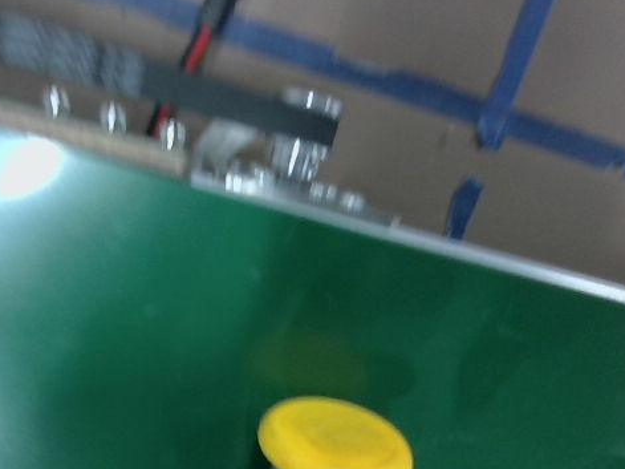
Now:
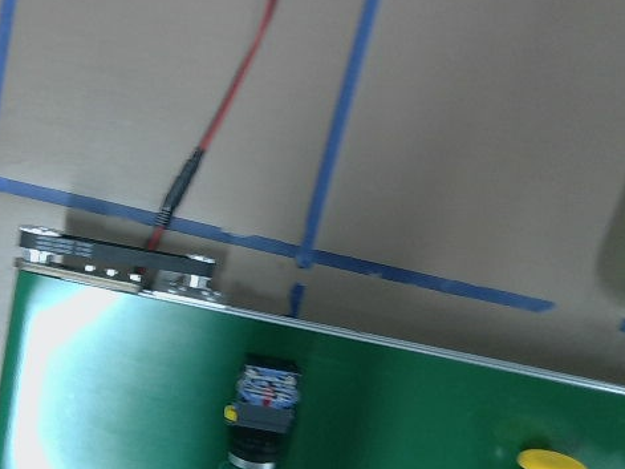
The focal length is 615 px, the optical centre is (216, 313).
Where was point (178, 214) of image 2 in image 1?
[245, 7]
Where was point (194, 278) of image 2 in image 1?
[290, 150]
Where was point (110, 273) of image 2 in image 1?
[109, 117]
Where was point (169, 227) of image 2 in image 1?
[225, 34]
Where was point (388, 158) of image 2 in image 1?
out of view
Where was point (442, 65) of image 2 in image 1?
out of view
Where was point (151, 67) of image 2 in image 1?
out of view
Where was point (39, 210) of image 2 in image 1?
out of view
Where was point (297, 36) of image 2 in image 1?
out of view
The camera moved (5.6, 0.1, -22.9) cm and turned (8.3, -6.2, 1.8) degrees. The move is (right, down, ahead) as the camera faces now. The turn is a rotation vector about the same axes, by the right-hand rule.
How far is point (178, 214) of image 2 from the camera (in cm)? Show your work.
Same point in image 1: (245, 7)
Lens distortion: small
Corrected for the turn = (245, 7) rotated by (-8.3, 6.2, -1.8) degrees = (301, 107)
Disparity in x = 301 - 178 = 123 px
Pixels from centre = 301 - 216 = 85 px
Depth = (focal length * move right - pixels from centre * move ahead) / disparity = (615 * 5.6 - 85 * (-22.9)) / 123 = (3444 - (-1946.5)) / 123 = 5390.5 / 123 = 43.8 cm
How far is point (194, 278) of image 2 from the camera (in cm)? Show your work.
Same point in image 1: (290, 150)
Lens distortion: small
Corrected for the turn = (290, 150) rotated by (-8.3, 6.2, -1.8) degrees = (352, 237)
Disparity in x = 352 - 194 = 158 px
Pixels from centre = 352 - 216 = 136 px
Depth = (focal length * move right - pixels from centre * move ahead) / disparity = (615 * 5.6 - 136 * (-22.9)) / 158 = (3444 - (-3114.4)) / 158 = 6558.4 / 158 = 41.5 cm
